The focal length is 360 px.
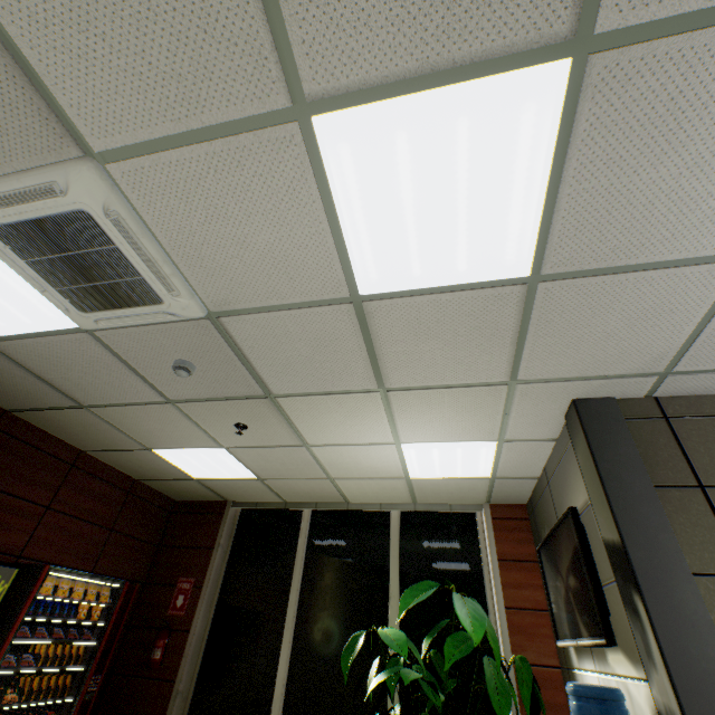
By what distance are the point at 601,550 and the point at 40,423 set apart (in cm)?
548

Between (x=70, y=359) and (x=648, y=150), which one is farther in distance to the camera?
(x=70, y=359)

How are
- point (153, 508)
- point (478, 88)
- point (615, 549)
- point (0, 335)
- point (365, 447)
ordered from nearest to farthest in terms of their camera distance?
point (478, 88) → point (615, 549) → point (0, 335) → point (365, 447) → point (153, 508)

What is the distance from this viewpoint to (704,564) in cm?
207

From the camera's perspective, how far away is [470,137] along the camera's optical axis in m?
1.44

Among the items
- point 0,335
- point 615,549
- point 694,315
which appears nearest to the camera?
point 694,315

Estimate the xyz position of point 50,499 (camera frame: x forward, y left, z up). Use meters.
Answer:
(4.13, 3.54, -1.65)

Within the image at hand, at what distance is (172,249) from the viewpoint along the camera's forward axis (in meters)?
1.98

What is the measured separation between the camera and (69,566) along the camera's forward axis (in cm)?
428

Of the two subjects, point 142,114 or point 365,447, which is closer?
point 142,114

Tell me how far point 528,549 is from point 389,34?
5301 millimetres

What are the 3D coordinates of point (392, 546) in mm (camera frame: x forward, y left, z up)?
(5016, -494, -2657)

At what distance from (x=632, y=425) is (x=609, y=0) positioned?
2.54m

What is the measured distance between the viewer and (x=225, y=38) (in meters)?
1.26

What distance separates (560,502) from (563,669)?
1.90 meters

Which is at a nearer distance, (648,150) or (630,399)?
(648,150)

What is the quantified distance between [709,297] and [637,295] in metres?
0.38

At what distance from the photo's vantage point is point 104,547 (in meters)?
4.73

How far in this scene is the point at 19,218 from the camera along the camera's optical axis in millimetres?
1831

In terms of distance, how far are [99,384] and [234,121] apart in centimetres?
277

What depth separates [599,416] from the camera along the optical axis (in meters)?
2.69

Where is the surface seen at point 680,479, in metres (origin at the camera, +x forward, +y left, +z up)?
(2.35, -2.13, -0.80)

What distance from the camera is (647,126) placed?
1.37 m
